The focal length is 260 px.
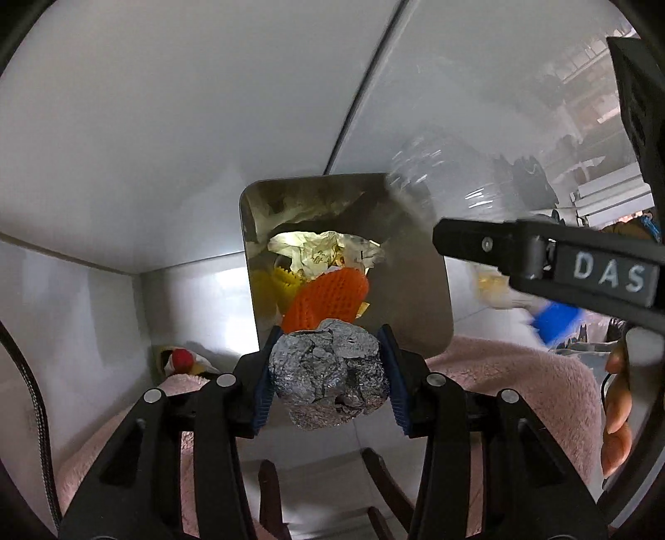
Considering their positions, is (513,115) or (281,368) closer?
(281,368)

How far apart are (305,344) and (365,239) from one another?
0.908 feet

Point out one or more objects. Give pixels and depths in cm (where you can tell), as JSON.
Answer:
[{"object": "open metal bin", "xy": [420, 299]}, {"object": "crumpled foil ball", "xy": [328, 374], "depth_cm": 8.7}, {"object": "pink fluffy blanket", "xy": [520, 374]}]

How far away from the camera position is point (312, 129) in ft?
0.53

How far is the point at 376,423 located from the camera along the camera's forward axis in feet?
1.86

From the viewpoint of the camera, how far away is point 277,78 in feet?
0.35

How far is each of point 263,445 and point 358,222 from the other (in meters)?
0.56

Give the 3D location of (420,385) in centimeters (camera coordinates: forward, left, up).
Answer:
(7.4, -2.9, -3.8)

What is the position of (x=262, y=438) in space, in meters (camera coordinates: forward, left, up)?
(0.505, 0.171, -0.412)

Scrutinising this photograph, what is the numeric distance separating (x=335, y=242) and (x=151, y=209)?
0.24 metres

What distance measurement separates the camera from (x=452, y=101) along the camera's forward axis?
141 millimetres

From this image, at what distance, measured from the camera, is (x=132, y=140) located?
4.24 inches

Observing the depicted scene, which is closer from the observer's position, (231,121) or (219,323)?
(231,121)

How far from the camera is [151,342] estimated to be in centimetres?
45.1

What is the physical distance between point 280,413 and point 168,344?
0.989 ft

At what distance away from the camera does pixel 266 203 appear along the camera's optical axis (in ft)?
0.80

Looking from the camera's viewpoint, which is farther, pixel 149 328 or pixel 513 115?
pixel 149 328

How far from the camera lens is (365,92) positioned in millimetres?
129
